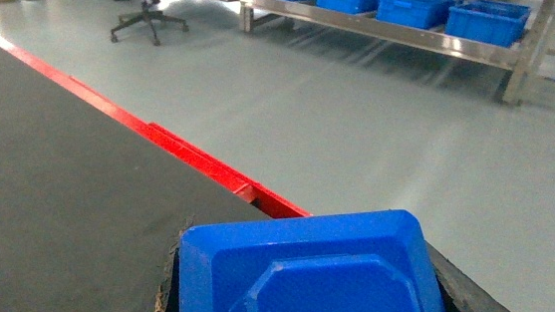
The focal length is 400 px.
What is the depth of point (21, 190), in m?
0.52
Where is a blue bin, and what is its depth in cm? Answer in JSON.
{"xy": [481, 20], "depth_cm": 221.8}
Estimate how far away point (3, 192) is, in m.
0.51
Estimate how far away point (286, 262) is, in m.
0.07
